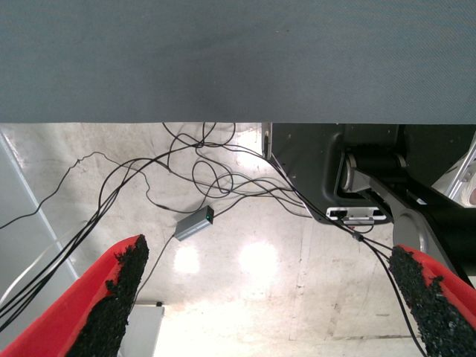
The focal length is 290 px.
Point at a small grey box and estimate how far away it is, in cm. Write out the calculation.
Position in the image: (198, 219)
Edges: (174, 234), (213, 212)
Apparent size = √((213 - 174)² + (234 - 212)²) = 45 px
True size ≈ 22.1 cm
Depth = focal length × true size / apparent size = 290 × 22.1 / 45 = 142.4 cm
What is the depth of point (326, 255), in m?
1.646
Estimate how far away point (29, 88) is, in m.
0.205
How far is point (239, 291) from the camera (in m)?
1.853
